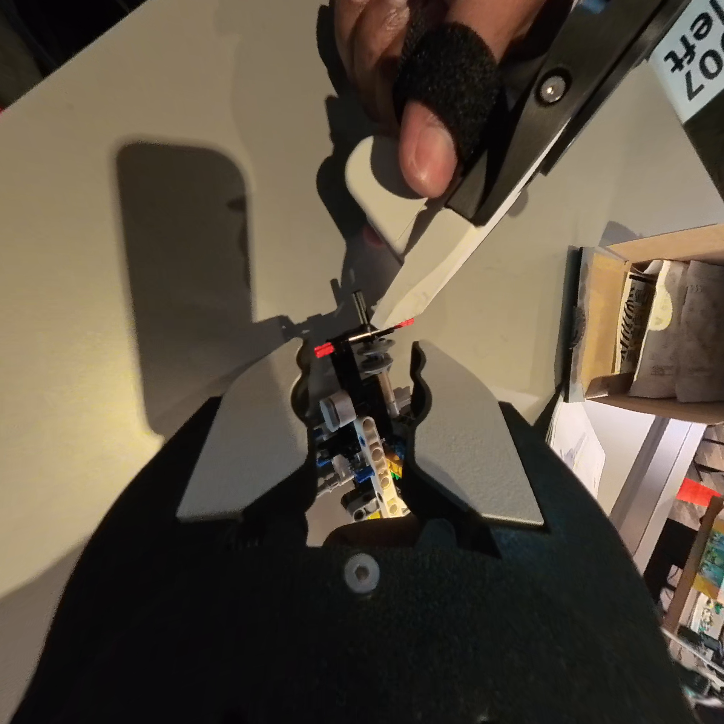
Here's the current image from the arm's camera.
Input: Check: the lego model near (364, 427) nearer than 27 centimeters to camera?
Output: yes
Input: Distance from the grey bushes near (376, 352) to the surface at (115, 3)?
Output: 31.8 centimeters
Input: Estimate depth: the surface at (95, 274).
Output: 11.9 centimeters
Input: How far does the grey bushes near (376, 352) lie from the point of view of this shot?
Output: 13.9 centimeters
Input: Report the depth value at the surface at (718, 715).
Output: 131.0 centimeters
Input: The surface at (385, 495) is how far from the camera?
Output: 14.3 centimeters
